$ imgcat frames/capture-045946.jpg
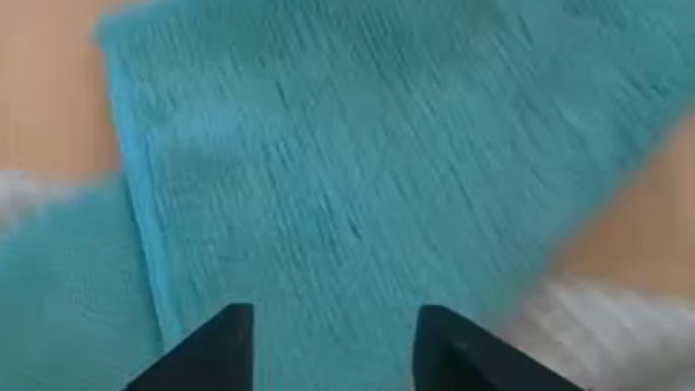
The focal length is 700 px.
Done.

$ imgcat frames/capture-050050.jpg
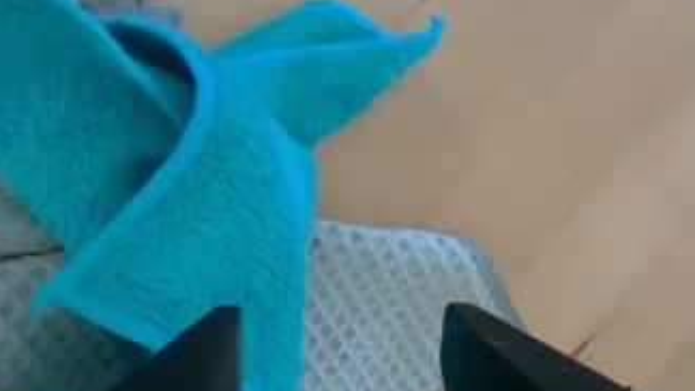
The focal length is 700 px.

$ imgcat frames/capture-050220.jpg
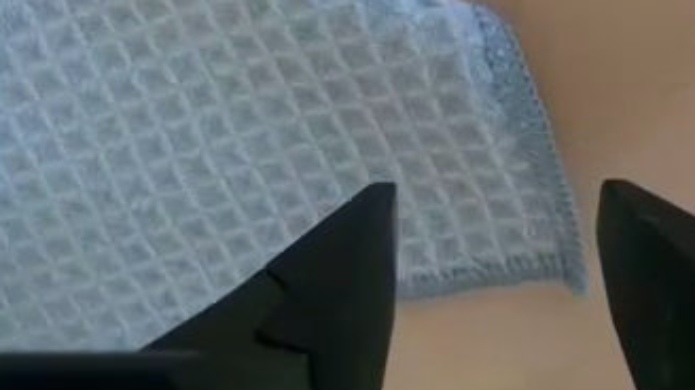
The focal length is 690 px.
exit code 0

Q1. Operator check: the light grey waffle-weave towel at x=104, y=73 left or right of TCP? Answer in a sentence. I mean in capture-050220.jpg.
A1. The light grey waffle-weave towel at x=104, y=73 lies to the gripper's left.

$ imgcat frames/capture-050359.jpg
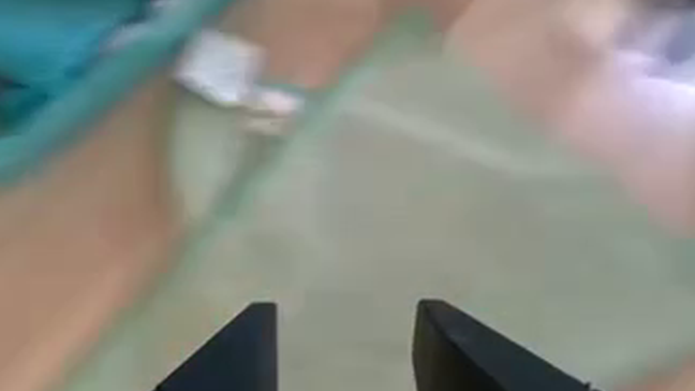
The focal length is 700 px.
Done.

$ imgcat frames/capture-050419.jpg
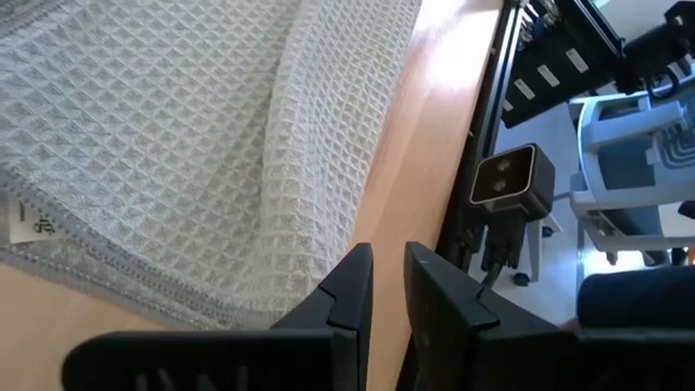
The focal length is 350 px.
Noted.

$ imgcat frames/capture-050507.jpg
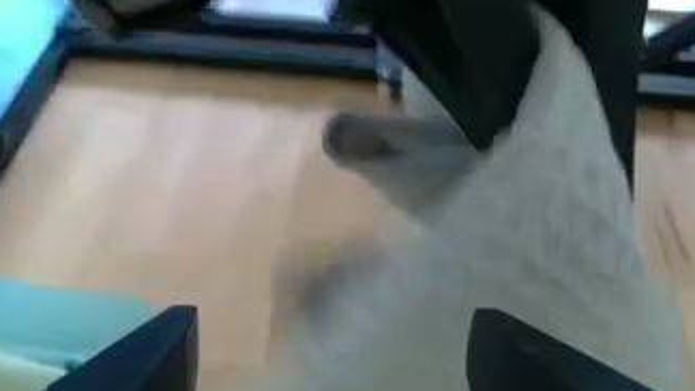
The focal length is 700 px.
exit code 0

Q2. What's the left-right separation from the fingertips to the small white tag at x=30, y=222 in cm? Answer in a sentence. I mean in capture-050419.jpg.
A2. The lateral shift required before the jaws line up with the small white tag at x=30, y=222 is 12.4 centimetres to the left.

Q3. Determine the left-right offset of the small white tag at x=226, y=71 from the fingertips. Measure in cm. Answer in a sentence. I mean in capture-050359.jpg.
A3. With respect to the gripper tips, the lateral displacement of the small white tag at x=226, y=71 is 3.9 centimetres to the left.

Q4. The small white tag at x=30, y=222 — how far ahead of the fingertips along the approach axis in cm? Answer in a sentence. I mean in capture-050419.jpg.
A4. Depth-wise, along the approach, the small white tag at x=30, y=222 lies in front of the fingers by 1.7 centimetres.

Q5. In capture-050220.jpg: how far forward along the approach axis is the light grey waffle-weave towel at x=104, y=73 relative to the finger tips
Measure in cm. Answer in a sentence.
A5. The forward offset of the light grey waffle-weave towel at x=104, y=73 from the gripper's fingertips along the gripper's pointing direction is 3.1 centimetres.

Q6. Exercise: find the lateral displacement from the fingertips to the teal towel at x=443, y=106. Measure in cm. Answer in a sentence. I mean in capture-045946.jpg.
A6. The horizontal offset in the image from the tool tip to the teal towel at x=443, y=106 is 3.7 centimetres to the right.

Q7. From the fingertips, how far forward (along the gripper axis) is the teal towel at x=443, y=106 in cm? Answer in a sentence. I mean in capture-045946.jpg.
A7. Ignoring sideways offset, the teal towel at x=443, y=106 is ahead of the fingertips along the approach axis by 10.0 centimetres.

